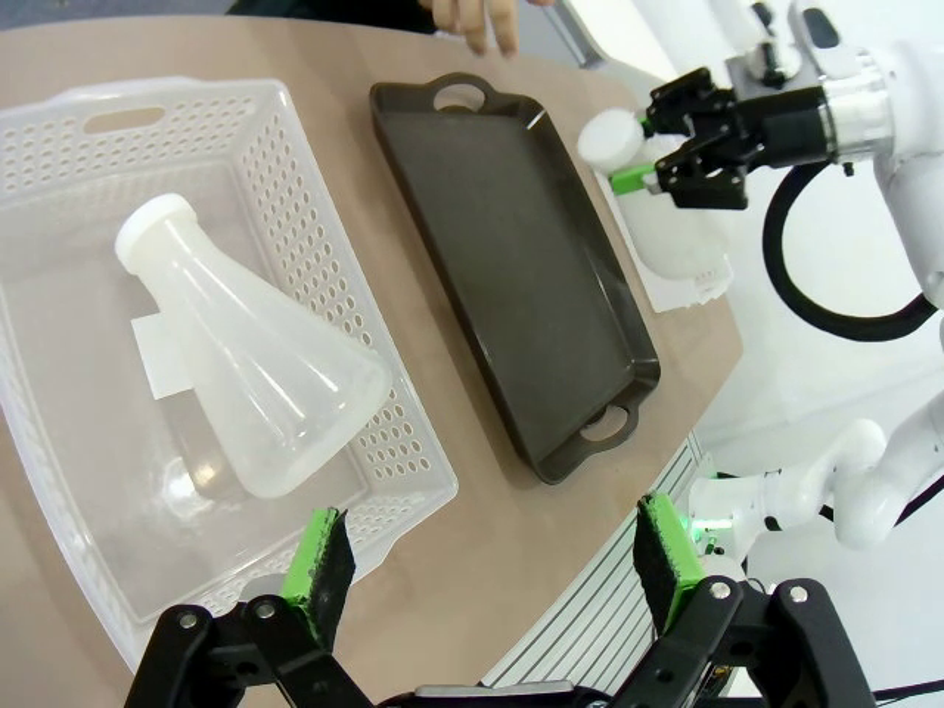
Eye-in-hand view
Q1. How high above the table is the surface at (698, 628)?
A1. Relative to the table, the height of the surface at (698, 628) is 0.280 m.

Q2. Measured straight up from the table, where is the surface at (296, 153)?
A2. Relative to the table, the height of the surface at (296, 153) is 0.068 m.

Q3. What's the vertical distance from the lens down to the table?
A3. The camera is 0.321 m above the table.

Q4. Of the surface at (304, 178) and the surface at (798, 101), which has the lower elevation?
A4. Of the surface at (304, 178) and the surface at (798, 101), the surface at (304, 178) is lower.

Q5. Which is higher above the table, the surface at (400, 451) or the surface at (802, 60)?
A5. Of the surface at (400, 451) and the surface at (802, 60), the surface at (802, 60) is higher.

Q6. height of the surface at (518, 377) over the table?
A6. Relative to the table, the height of the surface at (518, 377) is 0.000 m.

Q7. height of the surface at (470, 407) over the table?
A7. The surface at (470, 407) is 0.000 m above the table.

